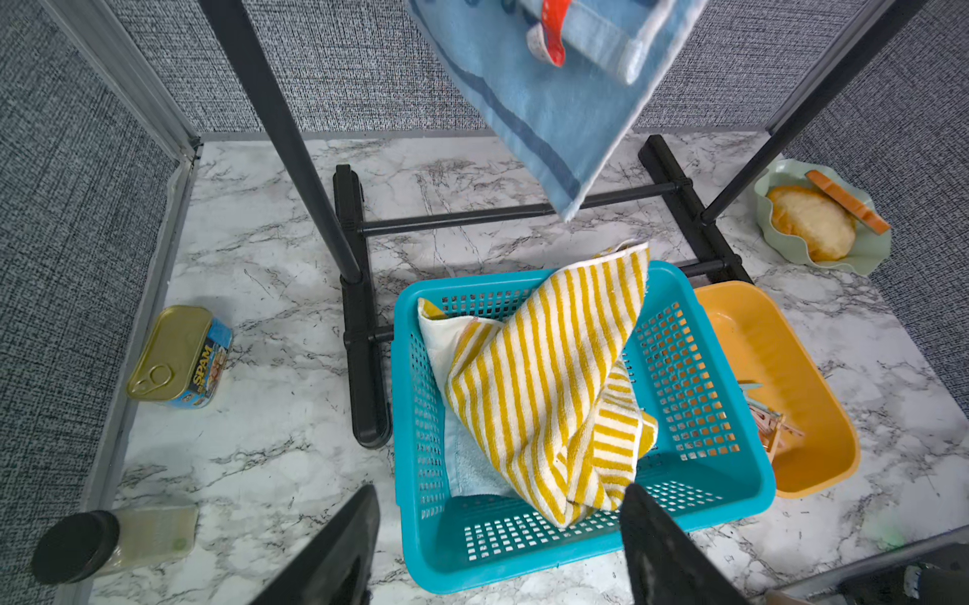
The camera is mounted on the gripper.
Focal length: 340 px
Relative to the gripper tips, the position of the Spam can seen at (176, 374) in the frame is higher.
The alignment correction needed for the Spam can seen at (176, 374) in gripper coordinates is 320mm left and 121mm down.
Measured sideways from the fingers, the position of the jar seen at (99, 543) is 273mm left.
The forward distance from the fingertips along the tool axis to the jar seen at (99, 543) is 77mm.
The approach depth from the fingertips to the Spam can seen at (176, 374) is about 212mm.
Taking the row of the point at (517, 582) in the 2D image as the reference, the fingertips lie above it.
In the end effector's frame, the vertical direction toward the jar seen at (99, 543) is down.
